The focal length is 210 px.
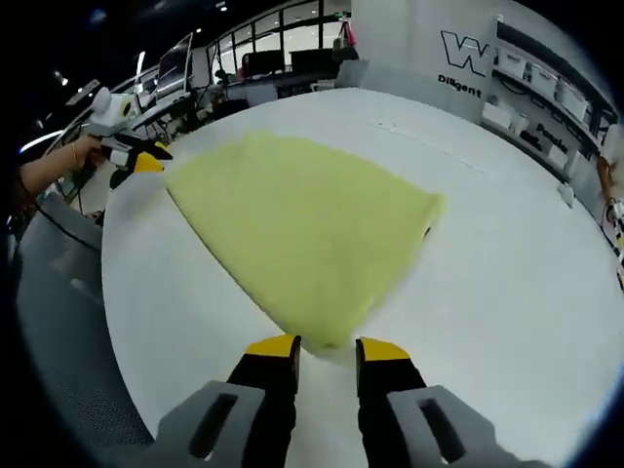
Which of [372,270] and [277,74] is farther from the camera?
[277,74]

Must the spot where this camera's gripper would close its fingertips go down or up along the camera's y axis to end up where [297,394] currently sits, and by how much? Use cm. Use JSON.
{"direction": "down", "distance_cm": 3.9}

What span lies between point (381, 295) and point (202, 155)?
0.398 meters

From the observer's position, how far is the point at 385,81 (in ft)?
5.971

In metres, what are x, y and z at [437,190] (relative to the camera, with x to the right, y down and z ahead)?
(0.151, -0.071, 0.238)

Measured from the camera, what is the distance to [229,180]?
252mm

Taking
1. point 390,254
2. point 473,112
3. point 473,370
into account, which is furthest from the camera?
point 473,112

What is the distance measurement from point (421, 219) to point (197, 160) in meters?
0.386

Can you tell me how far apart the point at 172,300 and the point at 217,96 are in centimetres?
475.3

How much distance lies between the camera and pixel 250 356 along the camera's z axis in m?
0.080

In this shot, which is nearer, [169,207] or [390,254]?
[390,254]

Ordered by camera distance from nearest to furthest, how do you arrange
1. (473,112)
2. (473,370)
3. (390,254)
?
1. (473,370)
2. (390,254)
3. (473,112)

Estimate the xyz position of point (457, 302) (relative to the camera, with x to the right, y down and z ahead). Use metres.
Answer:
(0.111, 0.049, 0.140)

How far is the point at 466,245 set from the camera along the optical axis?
0.584ft

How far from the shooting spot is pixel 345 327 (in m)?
0.132

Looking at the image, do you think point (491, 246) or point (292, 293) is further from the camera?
point (491, 246)

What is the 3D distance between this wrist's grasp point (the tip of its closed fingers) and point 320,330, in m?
0.014

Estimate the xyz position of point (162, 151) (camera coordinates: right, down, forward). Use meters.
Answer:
(-0.282, -0.162, 0.249)

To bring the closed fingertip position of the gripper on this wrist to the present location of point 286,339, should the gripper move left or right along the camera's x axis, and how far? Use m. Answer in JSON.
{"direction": "left", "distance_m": 0.031}

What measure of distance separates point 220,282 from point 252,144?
27.4 cm

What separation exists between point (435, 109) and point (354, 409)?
99.4 centimetres

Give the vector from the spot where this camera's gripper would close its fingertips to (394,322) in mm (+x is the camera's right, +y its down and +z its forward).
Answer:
(39, 1, 6)

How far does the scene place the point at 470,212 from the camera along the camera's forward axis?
0.212m

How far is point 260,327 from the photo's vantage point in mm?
133

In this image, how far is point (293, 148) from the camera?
0.301 meters

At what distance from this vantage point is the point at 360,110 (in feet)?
1.622

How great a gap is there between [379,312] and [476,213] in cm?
19.6
